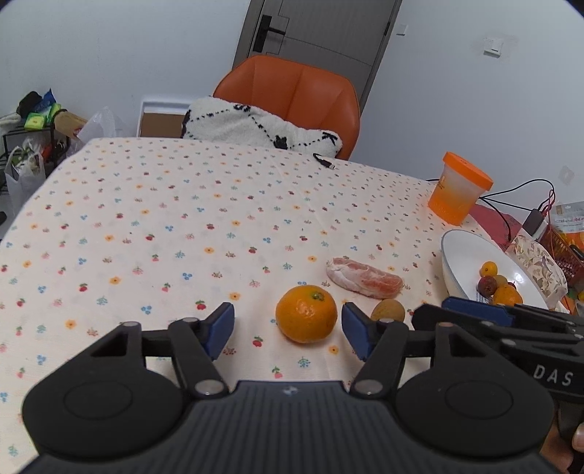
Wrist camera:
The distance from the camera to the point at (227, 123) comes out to 69.9 cm.
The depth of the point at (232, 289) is 19.2 cm.
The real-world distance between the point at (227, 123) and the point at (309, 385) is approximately 76.0 cm.
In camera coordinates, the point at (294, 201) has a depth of 31.6 cm.
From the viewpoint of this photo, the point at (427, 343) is 8.8 cm away.
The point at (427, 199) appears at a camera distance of 46.7 cm.
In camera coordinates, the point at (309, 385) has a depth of 6.1 cm.
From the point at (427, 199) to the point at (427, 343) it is 45.1 cm.
